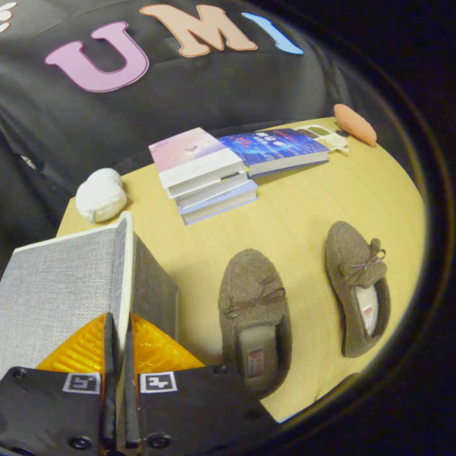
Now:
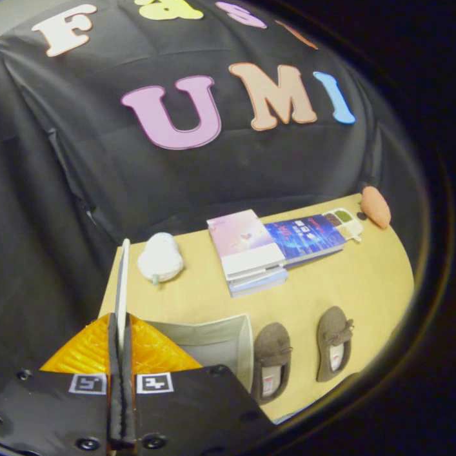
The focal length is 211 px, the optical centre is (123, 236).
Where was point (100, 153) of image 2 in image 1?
[34, 111]
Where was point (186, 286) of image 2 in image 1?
[132, 221]
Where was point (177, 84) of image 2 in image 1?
[93, 34]
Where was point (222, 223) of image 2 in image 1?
[165, 144]
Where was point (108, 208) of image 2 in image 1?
[54, 162]
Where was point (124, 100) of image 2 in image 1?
[47, 60]
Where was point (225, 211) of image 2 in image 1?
hidden
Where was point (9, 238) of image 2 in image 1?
out of view
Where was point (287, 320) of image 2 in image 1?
[271, 248]
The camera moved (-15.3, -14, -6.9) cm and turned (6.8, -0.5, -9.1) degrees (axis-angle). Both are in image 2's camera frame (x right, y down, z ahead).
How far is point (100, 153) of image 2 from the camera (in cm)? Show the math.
Match in image 1: (34, 111)
Lens distortion: too large to triangulate
Depth ≈ 71.6 cm
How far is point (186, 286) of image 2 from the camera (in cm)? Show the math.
Match in image 1: (132, 221)
Lens distortion: too large to triangulate
Depth ≈ 58.2 cm
